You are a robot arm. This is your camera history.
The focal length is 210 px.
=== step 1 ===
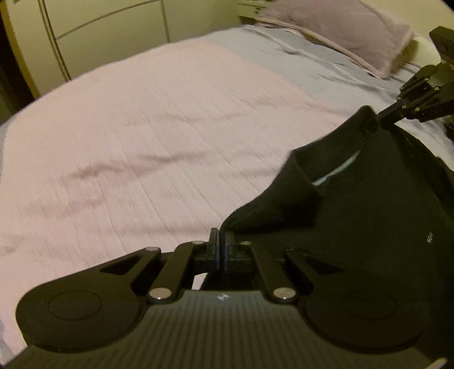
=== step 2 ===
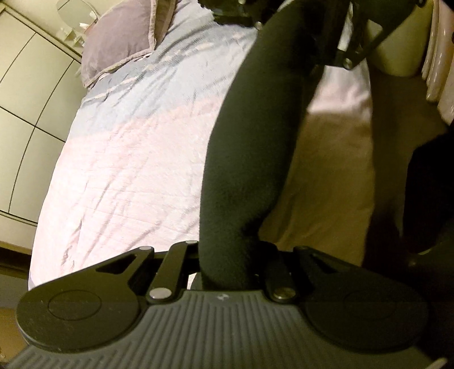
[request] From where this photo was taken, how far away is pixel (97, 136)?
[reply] 81.8 cm
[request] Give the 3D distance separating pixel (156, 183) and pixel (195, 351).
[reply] 48.9 cm
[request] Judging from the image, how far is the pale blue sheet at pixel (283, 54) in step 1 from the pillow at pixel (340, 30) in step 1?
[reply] 35.8 cm
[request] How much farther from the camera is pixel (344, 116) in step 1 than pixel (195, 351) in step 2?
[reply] 35.6 cm
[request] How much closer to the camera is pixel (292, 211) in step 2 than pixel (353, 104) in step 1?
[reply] 10.7 cm
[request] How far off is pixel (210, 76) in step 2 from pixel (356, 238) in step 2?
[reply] 51.9 cm
